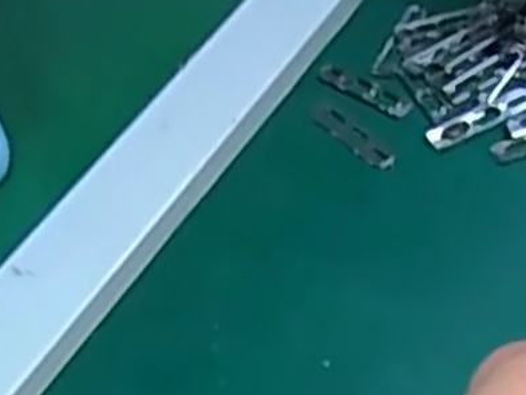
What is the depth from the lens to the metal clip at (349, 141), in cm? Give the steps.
Edge pixels: (316, 108), (390, 168)
Real size across the view ≈ 3.5 cm
Size in the image = √((390 - 316)² + (168 - 108)²) = 95 px
Focal length ≈ 1020 px
Distance = focal length × real size / size in the image = 1020 × 3.5 / 95 = 37.6 cm
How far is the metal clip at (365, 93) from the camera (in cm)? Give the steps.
Edge pixels: (323, 65), (412, 110)
Real size across the view ≈ 3.8 cm
Size in the image = √((412 - 323)² + (110 - 65)²) = 100 px
Distance = focal length × real size / size in the image = 1020 × 3.8 / 100 = 38.8 cm
